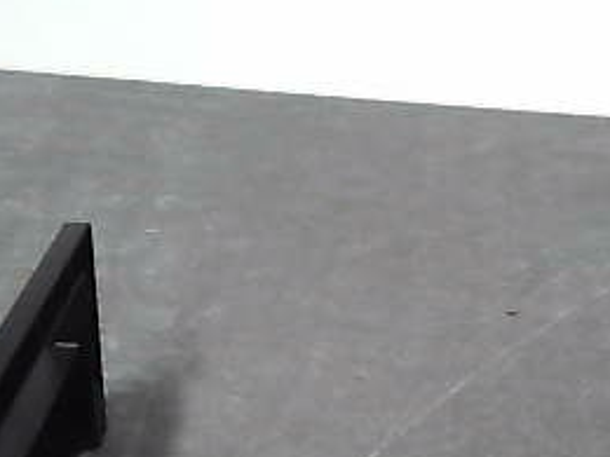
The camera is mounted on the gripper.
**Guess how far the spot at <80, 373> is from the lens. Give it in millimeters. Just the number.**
345

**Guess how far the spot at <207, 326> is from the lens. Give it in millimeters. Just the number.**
437

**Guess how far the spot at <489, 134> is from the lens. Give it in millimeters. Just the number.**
680

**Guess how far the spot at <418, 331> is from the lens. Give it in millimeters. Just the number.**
440

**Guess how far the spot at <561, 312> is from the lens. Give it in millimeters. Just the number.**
461

